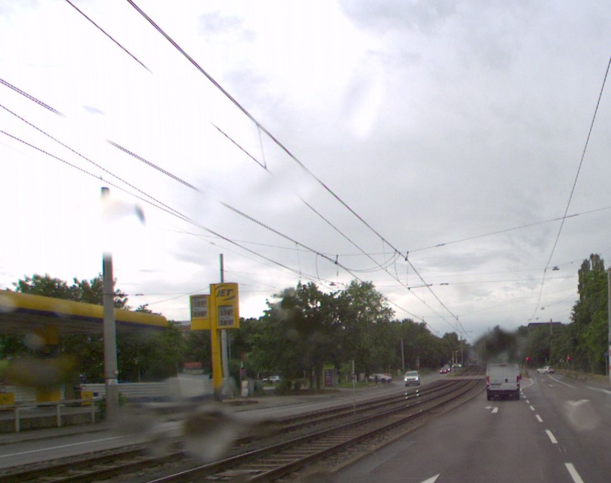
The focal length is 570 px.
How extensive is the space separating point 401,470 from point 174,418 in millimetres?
23426

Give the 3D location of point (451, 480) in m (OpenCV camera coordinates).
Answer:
(2.04, 3.36, 7.70)

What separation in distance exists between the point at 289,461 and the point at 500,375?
2332cm

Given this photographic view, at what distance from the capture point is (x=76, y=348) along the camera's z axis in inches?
2499

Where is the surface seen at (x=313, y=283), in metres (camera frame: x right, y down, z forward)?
(1.29, 4.67, 67.88)

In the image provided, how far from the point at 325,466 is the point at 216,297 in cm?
3248

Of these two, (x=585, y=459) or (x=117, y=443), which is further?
(x=117, y=443)

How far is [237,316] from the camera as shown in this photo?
41165 millimetres

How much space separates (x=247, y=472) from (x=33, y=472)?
13.4 ft

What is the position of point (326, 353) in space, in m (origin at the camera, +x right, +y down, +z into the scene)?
(2.33, 11.56, 61.87)

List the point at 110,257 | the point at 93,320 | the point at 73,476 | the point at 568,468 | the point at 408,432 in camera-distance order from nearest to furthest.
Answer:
the point at 568,468
the point at 73,476
the point at 408,432
the point at 110,257
the point at 93,320

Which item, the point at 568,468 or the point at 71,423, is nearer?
the point at 568,468

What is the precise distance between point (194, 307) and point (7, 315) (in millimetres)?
11837

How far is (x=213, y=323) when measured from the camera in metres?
40.7

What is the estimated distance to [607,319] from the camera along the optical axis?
188 ft

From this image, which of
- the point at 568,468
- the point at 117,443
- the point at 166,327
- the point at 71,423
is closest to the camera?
the point at 568,468

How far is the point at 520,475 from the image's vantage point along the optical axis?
776cm

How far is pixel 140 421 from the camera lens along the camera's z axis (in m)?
28.9

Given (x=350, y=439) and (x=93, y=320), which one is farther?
(x=93, y=320)

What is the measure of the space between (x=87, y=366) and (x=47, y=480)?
58.8 m

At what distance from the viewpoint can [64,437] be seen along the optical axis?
925 inches

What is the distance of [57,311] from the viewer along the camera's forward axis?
31.6 metres

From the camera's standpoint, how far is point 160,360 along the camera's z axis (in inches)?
2550
